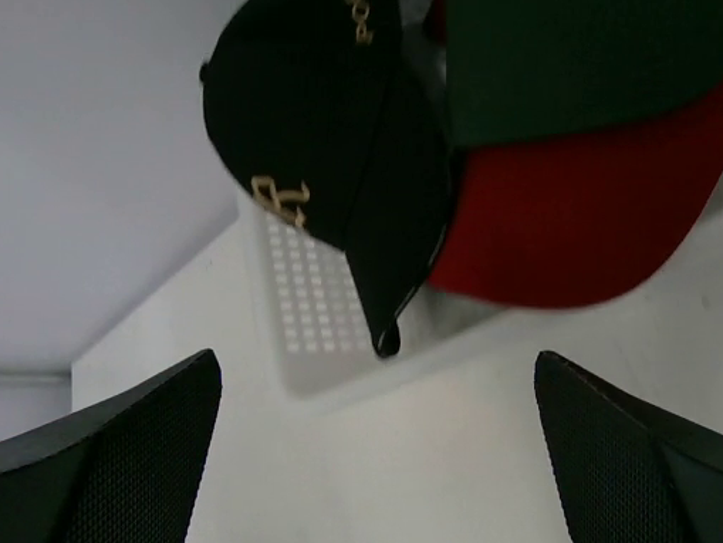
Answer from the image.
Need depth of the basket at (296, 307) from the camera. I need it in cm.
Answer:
40.2 centimeters
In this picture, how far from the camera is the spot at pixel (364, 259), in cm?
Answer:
31.4 centimeters
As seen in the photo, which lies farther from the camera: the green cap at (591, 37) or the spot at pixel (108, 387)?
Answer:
the spot at pixel (108, 387)
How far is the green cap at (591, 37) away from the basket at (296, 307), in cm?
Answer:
25.5 centimeters
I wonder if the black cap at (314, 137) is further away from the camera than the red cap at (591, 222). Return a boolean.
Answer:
true
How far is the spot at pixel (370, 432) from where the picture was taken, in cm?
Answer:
43.9 centimeters
